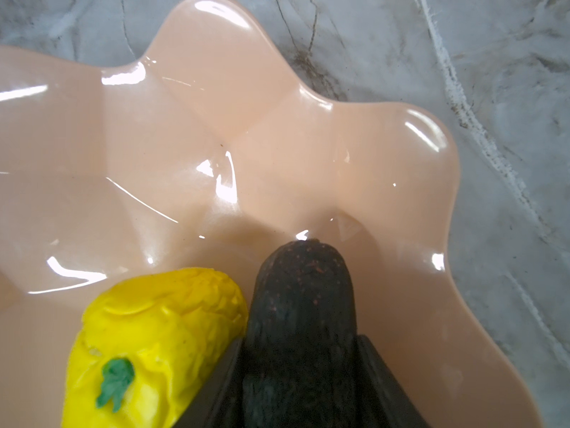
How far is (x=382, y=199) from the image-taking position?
0.104 metres

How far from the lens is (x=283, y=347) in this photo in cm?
7.4

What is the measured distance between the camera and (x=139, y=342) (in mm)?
85

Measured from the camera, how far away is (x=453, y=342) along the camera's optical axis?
8.8cm

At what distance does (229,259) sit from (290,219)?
4.3 centimetres

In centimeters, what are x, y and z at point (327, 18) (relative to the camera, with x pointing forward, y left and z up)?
(16.5, -3.0, 12.7)

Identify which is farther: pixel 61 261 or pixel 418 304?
pixel 61 261

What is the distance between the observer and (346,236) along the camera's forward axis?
0.121 metres

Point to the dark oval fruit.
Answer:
(303, 293)

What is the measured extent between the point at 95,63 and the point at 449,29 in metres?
0.246

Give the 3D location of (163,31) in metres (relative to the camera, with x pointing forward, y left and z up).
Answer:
(0.103, 0.050, 0.071)

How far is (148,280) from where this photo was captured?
103 mm

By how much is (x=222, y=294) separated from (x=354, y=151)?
8.2cm

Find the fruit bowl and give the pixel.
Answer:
(185, 147)

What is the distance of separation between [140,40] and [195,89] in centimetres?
10.1

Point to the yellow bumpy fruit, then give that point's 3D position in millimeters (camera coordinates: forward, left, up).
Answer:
(155, 334), at (86, 44, -39)

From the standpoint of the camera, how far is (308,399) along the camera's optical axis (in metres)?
0.068

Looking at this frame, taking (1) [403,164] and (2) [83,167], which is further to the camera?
(2) [83,167]

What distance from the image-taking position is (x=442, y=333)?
0.302 feet

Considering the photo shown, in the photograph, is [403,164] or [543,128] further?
[543,128]
